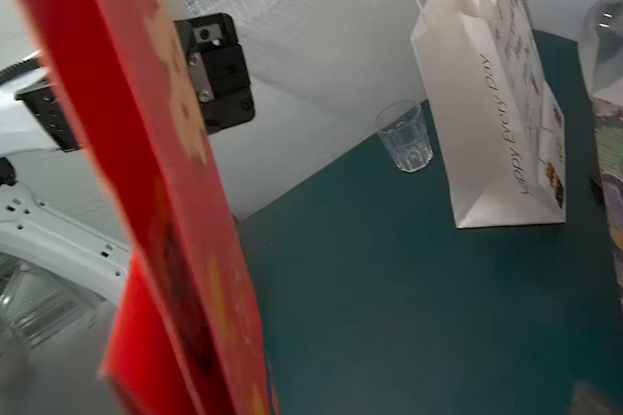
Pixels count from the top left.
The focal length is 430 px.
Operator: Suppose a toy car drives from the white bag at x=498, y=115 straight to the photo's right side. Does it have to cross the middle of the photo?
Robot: no
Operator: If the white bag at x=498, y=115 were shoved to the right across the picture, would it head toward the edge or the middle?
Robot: the edge
